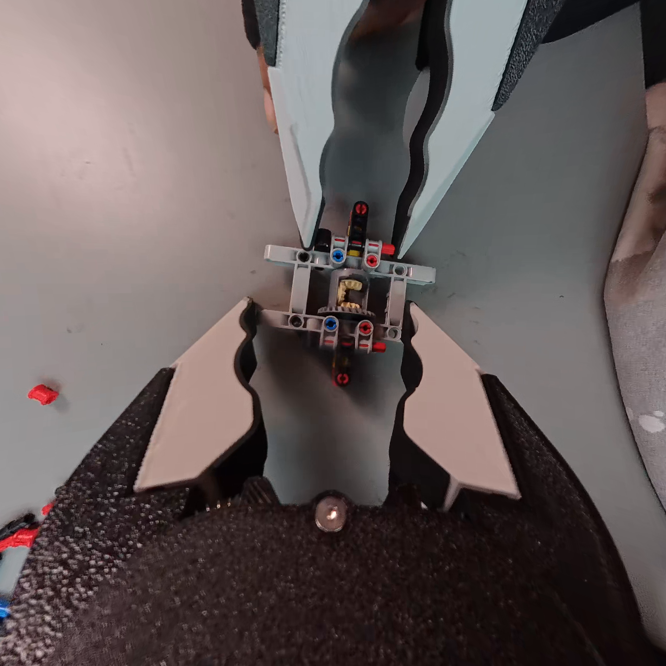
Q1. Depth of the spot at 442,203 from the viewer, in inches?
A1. 6.5 in.

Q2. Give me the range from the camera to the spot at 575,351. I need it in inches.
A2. The camera is 6.7 in from the spot at 575,351.

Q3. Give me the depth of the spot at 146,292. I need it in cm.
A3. It's roughly 14.6 cm from the lens.

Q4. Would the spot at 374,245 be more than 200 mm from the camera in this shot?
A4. Nope

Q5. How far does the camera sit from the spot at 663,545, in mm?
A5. The camera is 168 mm from the spot at 663,545.

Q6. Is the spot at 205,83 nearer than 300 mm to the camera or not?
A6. Yep

